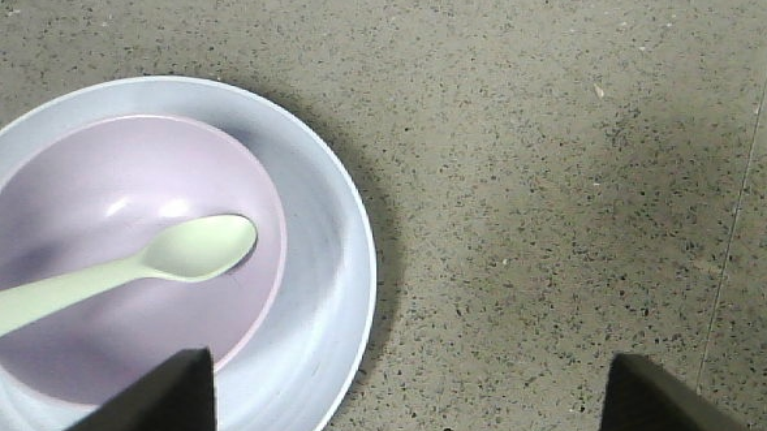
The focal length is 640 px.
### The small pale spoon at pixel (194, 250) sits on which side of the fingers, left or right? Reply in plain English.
Hmm, left.

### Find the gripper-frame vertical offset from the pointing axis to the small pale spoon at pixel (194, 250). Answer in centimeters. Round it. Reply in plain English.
It's 5 cm down in the gripper's frame.

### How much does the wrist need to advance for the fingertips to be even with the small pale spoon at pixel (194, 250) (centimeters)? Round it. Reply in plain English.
About 19 cm.

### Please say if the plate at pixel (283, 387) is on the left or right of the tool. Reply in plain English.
Confirmed: left.

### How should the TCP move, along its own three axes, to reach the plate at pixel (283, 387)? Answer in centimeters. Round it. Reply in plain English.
It's 6 cm left, 11 cm down and 16 cm forward in the gripper's frame.

